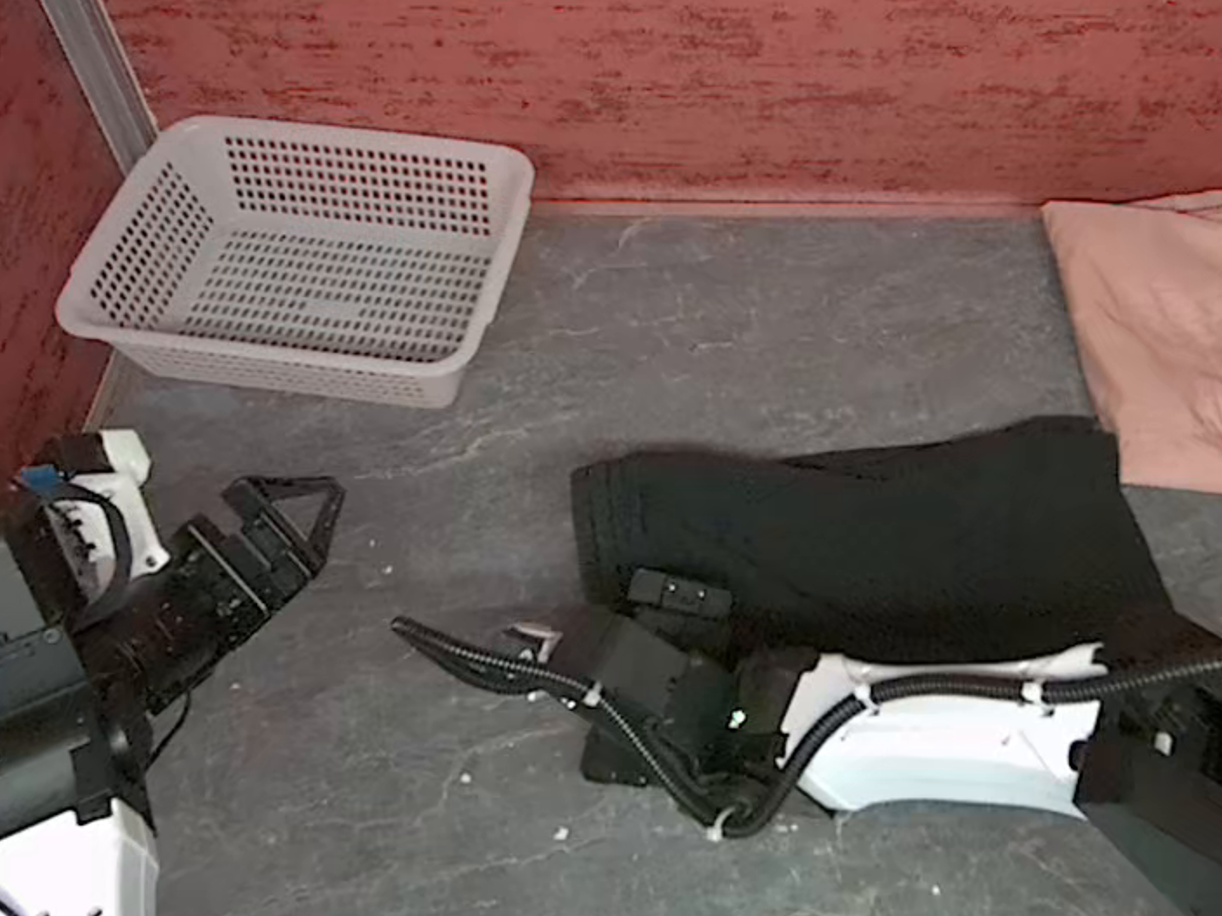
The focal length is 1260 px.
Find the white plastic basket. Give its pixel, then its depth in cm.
(350, 261), 118.8 cm
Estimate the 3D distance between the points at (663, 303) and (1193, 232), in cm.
49.6
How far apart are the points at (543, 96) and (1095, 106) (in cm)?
51.3
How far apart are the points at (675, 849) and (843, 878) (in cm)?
11.4
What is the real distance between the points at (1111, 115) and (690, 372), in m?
0.46
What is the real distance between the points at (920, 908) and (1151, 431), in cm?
43.3
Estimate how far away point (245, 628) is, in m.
0.66
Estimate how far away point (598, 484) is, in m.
0.93
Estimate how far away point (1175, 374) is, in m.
1.07
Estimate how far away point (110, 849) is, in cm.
48.5
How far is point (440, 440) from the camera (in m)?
1.06
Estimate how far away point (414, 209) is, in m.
1.18
